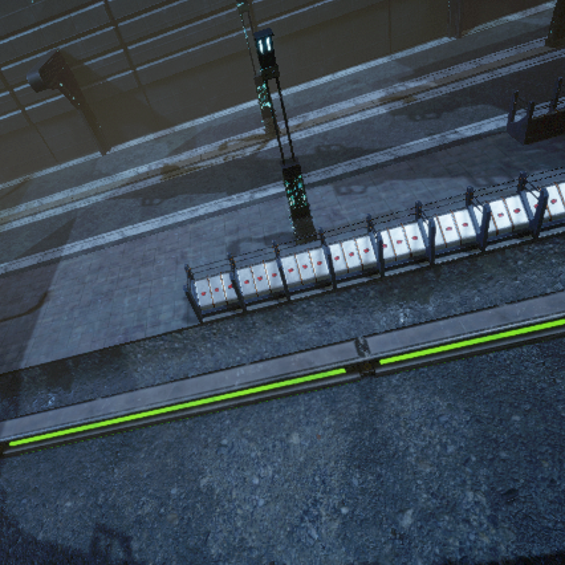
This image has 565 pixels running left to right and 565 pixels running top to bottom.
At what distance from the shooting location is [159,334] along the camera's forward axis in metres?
11.2

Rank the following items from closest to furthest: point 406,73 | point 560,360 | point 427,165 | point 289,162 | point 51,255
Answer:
point 560,360
point 289,162
point 427,165
point 51,255
point 406,73

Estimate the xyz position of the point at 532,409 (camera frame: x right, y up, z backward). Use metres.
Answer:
(4.95, -2.58, -9.09)

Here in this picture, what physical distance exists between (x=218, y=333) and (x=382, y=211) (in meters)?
6.03

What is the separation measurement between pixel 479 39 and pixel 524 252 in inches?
553

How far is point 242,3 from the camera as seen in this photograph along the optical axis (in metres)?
15.2

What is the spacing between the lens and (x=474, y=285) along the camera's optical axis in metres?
11.1

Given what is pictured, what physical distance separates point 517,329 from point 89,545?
10405mm

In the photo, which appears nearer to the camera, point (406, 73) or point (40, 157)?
point (406, 73)

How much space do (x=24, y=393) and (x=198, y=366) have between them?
17.4ft

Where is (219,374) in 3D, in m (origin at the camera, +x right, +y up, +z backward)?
(-1.60, -2.30, -10.28)

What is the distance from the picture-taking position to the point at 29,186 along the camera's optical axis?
69.1 feet

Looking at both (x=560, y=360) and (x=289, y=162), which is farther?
(x=289, y=162)

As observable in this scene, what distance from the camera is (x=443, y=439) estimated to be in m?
8.93

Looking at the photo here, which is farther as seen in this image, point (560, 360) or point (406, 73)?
point (406, 73)

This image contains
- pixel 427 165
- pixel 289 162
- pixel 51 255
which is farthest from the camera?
pixel 51 255

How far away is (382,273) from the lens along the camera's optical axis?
1097cm

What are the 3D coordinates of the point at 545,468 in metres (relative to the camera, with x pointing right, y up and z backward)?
(4.75, -3.44, -8.24)

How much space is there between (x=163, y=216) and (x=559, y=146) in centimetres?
1263

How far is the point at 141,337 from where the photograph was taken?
11.3 meters

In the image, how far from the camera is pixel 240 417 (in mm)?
10141

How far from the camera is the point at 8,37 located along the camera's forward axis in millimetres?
18324

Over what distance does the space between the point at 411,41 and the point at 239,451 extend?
20808mm
